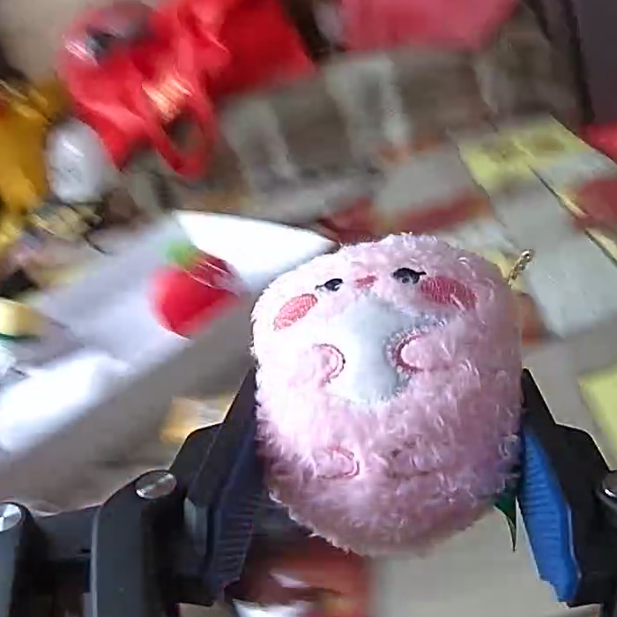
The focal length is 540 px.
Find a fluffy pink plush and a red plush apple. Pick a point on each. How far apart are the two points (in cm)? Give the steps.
Fluffy pink plush: pixel (387, 349), depth ≈ 9.5 cm
Red plush apple: pixel (196, 285), depth ≈ 37.9 cm
Offset in the image plane ≈ 14.1 cm
Depth offset = 37.9 - 9.5 = 28.4 cm
Total distance = √(offset in the image plane² + depth offset²) = √(14.1² + 28.4²) = 31.7 cm
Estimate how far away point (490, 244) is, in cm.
40.5
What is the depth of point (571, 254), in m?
0.352
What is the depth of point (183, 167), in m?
0.821
